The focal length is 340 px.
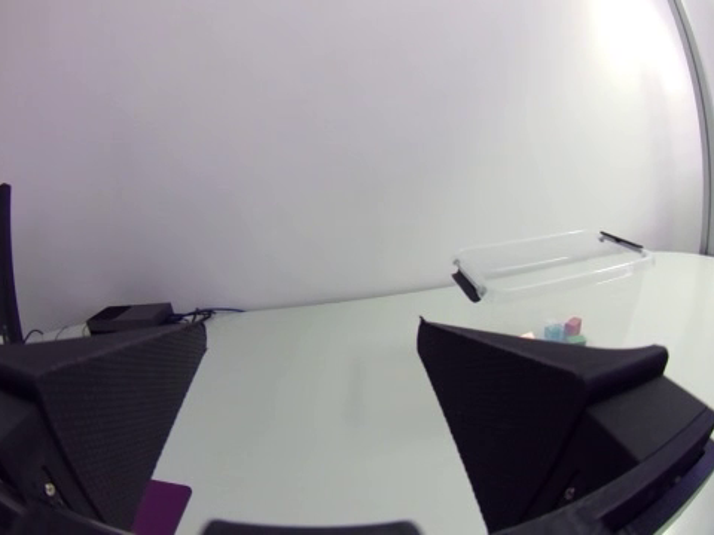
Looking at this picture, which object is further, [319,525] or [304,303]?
[304,303]

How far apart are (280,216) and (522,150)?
2.078 ft

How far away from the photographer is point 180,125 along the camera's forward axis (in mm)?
689

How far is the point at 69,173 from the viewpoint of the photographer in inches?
27.38

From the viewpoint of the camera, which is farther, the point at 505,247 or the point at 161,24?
the point at 161,24

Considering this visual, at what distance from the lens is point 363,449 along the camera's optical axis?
371 mm

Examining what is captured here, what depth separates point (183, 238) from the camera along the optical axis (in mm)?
781

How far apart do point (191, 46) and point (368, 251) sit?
685 millimetres

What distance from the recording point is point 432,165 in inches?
29.69

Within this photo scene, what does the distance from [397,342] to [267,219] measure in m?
0.419

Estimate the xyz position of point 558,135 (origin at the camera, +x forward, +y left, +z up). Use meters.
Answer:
(0.739, -0.554, 0.333)

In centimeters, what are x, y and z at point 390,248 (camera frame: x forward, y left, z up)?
(81.4, -8.1, 4.4)

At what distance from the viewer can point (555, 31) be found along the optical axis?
64.4 centimetres

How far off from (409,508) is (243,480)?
0.630 ft

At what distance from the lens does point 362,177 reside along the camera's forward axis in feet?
2.481

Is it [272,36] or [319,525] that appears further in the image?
[272,36]

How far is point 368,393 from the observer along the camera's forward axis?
1.577 ft
